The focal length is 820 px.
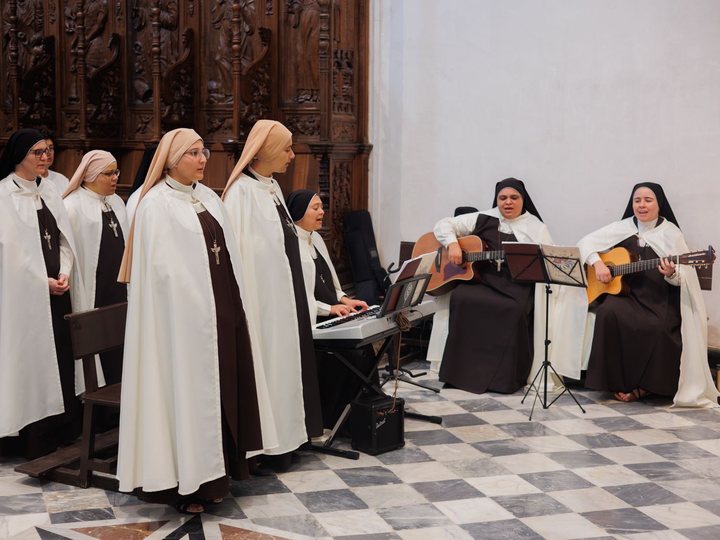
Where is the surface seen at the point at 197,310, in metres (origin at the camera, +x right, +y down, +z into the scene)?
(-0.82, 0.21, 4.15)

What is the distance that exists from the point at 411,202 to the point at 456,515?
4.75 m

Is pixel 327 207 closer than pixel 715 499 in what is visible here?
No

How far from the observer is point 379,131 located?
28.7 ft

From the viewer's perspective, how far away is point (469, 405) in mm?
6650

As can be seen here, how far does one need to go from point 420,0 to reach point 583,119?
6.93 ft

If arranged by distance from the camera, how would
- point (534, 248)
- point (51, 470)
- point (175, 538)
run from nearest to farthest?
point (175, 538)
point (51, 470)
point (534, 248)

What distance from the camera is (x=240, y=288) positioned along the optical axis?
440 centimetres

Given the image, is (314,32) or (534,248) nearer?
(534,248)

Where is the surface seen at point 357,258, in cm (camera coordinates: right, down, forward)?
(-3, -12, 845)

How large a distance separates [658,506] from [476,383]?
8.35ft

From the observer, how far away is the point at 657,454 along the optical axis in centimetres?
550

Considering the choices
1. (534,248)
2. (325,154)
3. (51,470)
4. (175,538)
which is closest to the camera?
(175,538)

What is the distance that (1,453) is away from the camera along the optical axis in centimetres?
525

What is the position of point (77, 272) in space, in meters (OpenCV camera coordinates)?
(-1.91, 0.02, 5.52)

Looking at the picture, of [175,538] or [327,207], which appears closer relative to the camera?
[175,538]

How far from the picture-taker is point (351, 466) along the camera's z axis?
523cm

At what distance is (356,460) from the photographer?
5.35 m

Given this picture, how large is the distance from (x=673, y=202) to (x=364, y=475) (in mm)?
4166

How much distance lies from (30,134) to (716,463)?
4880mm

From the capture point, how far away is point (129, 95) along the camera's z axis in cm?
884

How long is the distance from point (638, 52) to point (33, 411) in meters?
5.92

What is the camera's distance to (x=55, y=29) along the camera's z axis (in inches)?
351
